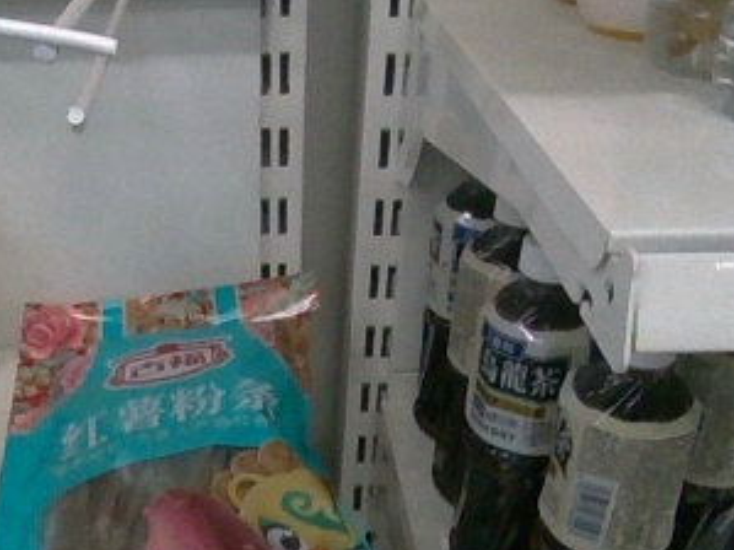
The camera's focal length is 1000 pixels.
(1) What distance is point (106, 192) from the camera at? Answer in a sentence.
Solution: It's 63.5 cm away.
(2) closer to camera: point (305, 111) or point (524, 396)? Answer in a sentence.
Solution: It's point (524, 396).
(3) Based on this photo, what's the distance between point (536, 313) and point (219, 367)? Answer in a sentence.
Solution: My estimate is 19.0 cm.
